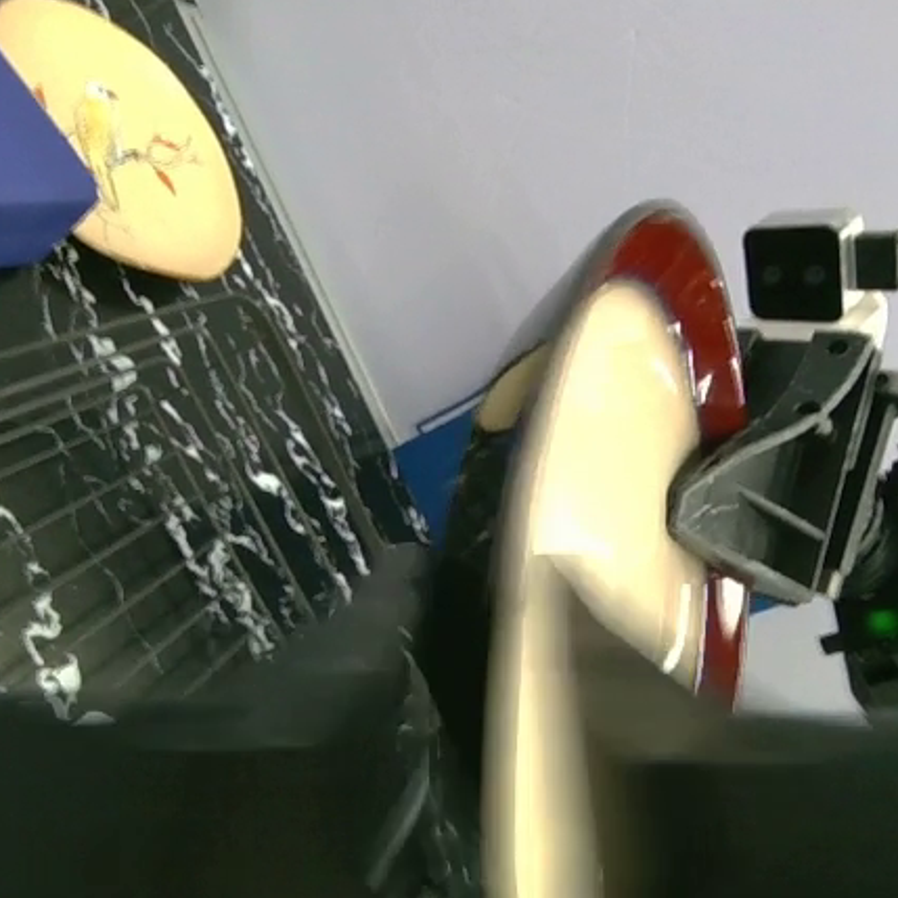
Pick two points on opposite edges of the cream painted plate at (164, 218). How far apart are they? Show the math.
Actual size ≈ 19.6 cm
Edge pixels: (67, 0), (187, 279)
Size in the image = sqrt((187 - 67)^2 + (279 - 0)^2) = 304 px
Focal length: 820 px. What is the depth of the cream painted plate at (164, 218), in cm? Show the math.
Depth = focal length * actual size / size in the image = 820 * 19.6 / 304 = 52.9 cm
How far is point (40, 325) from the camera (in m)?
0.474
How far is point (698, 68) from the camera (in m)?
0.674
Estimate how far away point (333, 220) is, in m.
0.811
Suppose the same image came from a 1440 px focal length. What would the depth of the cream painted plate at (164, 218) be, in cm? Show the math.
Depth = focal length * actual size / size in the image = 1440 * 19.6 / 304 = 92.8 cm
